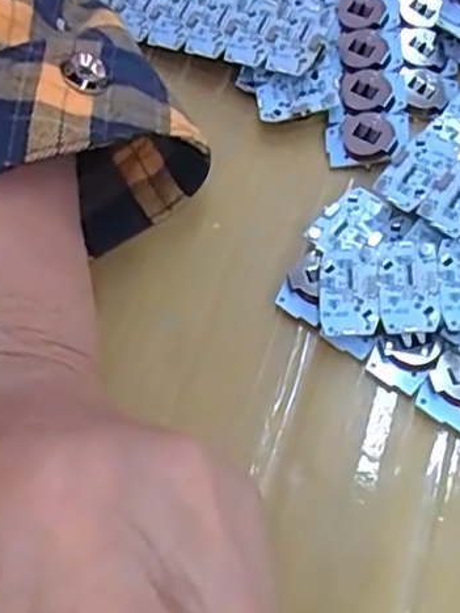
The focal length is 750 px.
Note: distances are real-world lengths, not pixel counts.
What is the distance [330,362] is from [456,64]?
4.83 inches

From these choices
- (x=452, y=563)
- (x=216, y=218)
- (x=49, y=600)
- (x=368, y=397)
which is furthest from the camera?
(x=216, y=218)

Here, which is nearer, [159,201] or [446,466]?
[446,466]

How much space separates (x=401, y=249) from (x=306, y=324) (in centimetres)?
3.8

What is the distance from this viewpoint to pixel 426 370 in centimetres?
22.3

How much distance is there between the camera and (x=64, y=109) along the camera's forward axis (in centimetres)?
21.6

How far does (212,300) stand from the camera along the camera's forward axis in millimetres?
253

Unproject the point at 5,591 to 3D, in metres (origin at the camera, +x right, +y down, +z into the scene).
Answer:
(-0.032, 0.041, 0.118)

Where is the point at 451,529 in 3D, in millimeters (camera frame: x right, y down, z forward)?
(62, 62, 210)

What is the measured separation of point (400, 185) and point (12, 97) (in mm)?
119

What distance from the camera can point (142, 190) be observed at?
26.7 cm

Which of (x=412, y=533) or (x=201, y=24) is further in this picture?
(x=201, y=24)

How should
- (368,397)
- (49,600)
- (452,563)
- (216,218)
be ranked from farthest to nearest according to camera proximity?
1. (216,218)
2. (368,397)
3. (452,563)
4. (49,600)

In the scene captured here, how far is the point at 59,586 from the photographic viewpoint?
117mm

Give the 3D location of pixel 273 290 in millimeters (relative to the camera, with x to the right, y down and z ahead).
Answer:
(14, -6, 248)

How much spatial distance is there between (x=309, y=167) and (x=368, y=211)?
1.26 inches

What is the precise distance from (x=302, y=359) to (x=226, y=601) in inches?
4.53

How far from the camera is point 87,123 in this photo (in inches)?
8.49

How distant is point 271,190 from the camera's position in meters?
0.265

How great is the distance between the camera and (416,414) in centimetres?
22.3

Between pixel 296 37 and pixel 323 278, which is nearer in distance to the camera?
pixel 323 278

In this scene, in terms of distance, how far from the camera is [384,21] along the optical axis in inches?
10.69

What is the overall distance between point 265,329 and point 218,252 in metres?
0.033
